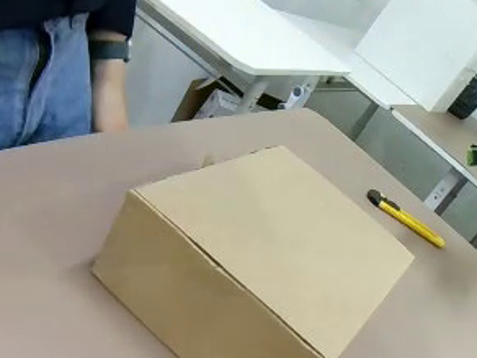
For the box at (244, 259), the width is 0.173 m.
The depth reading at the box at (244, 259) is 0.402 m.
